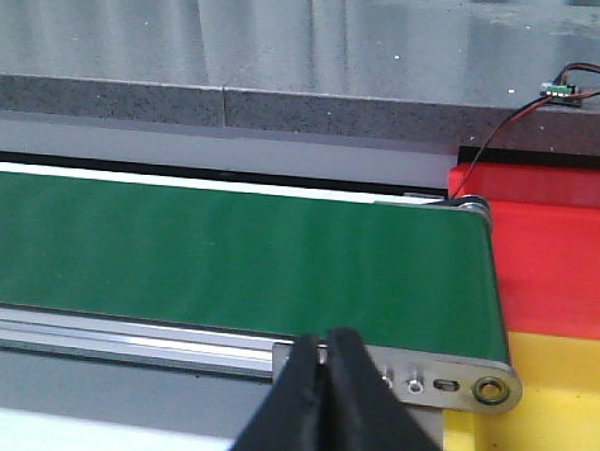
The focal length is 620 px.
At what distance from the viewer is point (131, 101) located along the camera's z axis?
0.60m

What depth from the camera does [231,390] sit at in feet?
1.20

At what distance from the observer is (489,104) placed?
534mm

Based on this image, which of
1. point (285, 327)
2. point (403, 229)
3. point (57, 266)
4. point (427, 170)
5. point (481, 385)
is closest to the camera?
point (481, 385)

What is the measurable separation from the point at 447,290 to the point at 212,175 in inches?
14.18

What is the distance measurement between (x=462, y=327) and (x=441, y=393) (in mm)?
34

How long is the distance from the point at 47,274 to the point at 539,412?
0.28 metres

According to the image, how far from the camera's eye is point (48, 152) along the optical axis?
0.67 m

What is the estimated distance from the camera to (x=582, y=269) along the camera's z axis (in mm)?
469

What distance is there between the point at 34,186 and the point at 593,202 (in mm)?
462

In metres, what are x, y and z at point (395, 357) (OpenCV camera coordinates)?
(0.044, 0.061, 0.287)

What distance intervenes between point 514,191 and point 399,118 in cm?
12.7

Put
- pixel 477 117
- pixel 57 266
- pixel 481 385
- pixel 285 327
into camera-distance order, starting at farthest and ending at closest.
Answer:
pixel 477 117, pixel 57 266, pixel 285 327, pixel 481 385

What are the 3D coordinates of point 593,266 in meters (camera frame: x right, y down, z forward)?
(0.224, 0.031, 0.473)

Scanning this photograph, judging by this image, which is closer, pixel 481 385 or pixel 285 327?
pixel 481 385

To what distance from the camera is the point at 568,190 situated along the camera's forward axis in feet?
1.82

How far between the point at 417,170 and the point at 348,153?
2.63 inches

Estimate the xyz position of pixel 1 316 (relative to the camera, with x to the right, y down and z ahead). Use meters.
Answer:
(-0.150, 0.045, 0.323)

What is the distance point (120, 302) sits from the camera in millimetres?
322

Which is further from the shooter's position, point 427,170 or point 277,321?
point 427,170

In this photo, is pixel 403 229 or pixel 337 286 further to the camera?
pixel 403 229

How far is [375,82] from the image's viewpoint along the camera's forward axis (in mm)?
592

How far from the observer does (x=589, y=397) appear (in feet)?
1.16
